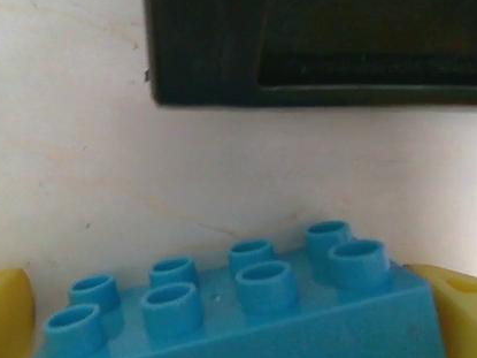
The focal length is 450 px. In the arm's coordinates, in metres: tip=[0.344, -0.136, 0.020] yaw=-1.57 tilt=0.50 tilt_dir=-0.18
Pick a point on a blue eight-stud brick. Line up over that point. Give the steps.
Blue eight-stud brick: at (297, 352)
Going straight down, the gripper lands at: (212, 289)
Error right in the picture ~ 0.009 m
Error up in the picture ~ 0.000 m
Picture right, in the arm's axes = (cos(yaw), sin(yaw)) = (cos(-1.57), sin(-1.57)) = (0.001, -1.000)
Picture up, in the arm's axes = (-sin(yaw), cos(yaw)) = (1.000, 0.001)
Move = error right * picture right + error up * picture up = 0.009 * (0.001, -1.000) + 0.000 * (1.000, 0.001) = (0.000, -0.009) m
Goal = tip + move = (0.344, -0.136) + (0.000, -0.009) = (0.344, -0.145) m
Length of the move = sqrt(0.000**2 + (-0.009)**2) = 0.009 m
Lined up already (within 0.02 m)? 0.009 < 0.02, so yes
